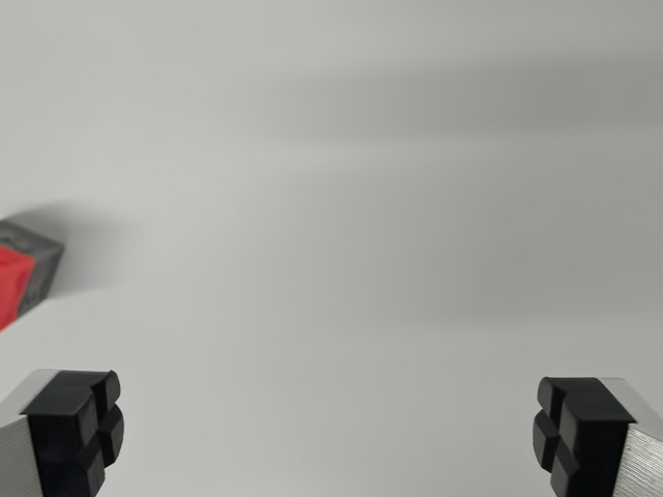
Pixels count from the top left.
In camera coordinates, the dark grey cube @ <39, 259> has a depth of 39.5 centimeters.
In camera coordinates, the point at <308, 322> has a depth of 45.4 centimeters.
In camera coordinates, the point at <38, 94> has a depth of 40.6 centimeters.
In camera coordinates, the red cube @ <10, 280> has a depth of 35.7 centimeters.
In camera coordinates, the point at <54, 435> has a depth of 9.0 centimeters.
In camera coordinates, the point at <107, 28> has a depth of 39.6 centimeters.
